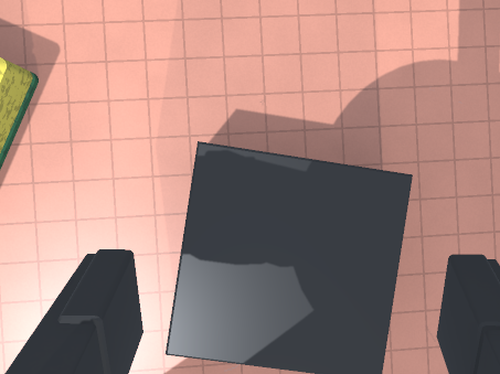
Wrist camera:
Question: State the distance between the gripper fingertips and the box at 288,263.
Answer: 2.6 inches.

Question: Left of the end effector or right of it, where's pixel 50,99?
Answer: Left.

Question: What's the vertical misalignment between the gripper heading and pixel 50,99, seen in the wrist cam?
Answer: Up: 0.4 inches.

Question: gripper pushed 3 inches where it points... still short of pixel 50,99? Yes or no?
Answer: Yes.

